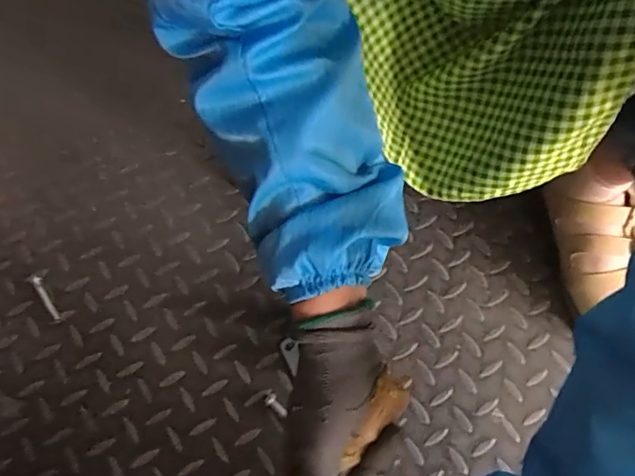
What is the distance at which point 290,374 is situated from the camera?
0.50 metres

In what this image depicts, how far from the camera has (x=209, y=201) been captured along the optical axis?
601 mm

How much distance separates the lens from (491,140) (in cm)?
41.8

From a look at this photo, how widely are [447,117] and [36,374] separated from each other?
1.607ft

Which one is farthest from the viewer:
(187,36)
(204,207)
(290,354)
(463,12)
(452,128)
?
(204,207)

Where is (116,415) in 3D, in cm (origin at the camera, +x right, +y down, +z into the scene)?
(-20.5, 18.1, 49.0)

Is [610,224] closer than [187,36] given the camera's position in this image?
No

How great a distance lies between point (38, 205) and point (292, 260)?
0.44 metres

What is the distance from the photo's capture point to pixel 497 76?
0.42 m

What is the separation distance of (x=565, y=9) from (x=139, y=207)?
48.0 centimetres

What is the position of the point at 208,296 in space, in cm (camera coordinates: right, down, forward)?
(-12.1, 6.6, 54.4)

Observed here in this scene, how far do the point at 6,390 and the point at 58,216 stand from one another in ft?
0.68

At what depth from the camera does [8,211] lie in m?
0.61

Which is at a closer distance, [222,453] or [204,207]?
[222,453]

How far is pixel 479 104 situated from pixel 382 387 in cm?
26.5

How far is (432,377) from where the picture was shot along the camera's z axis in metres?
0.49

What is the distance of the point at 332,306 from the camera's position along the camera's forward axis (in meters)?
0.33

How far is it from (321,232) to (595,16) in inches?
9.43

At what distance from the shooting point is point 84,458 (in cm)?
47.2

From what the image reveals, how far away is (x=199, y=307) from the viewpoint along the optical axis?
0.54 m

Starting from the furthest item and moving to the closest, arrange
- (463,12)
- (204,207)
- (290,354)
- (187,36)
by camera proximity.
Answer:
(204,207) → (290,354) → (463,12) → (187,36)

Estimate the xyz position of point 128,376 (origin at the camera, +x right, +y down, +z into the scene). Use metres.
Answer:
(-0.198, 0.146, 0.509)

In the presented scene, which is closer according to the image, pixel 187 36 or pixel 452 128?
pixel 187 36
